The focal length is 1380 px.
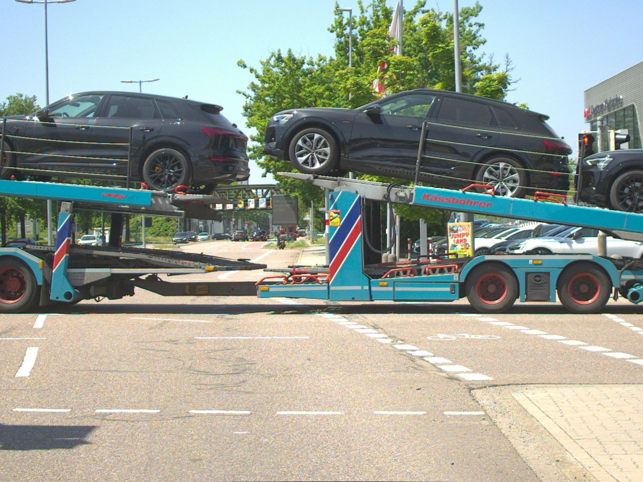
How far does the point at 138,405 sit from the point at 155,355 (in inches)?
153

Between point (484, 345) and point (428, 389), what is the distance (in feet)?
12.9

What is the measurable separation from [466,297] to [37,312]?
6753 millimetres

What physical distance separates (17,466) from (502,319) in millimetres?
11879

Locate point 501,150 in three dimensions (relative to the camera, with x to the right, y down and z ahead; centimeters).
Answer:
(272, -136, 2078)

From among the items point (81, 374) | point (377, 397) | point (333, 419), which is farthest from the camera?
point (81, 374)

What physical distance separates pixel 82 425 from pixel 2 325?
31.3ft

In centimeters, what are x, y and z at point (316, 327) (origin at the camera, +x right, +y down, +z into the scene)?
(-7, 114, 1820)

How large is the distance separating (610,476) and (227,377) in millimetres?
5538

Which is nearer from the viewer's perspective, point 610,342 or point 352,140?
point 610,342

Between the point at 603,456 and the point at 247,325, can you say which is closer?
the point at 603,456

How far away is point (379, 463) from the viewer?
8534 millimetres

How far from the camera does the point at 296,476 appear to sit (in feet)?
26.3

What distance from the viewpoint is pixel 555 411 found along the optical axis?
416 inches

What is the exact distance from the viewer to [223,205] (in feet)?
77.1

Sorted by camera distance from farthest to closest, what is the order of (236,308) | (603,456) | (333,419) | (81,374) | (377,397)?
(236,308) > (81,374) > (377,397) > (333,419) > (603,456)

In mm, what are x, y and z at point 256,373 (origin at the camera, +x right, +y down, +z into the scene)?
(-626, 1261, 13224)

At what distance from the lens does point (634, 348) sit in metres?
15.3

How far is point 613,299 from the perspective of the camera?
20.4m

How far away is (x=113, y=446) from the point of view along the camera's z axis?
9.04 metres

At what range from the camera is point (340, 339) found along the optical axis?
16.7 meters

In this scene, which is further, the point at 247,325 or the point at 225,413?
the point at 247,325

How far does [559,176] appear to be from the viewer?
20.7m
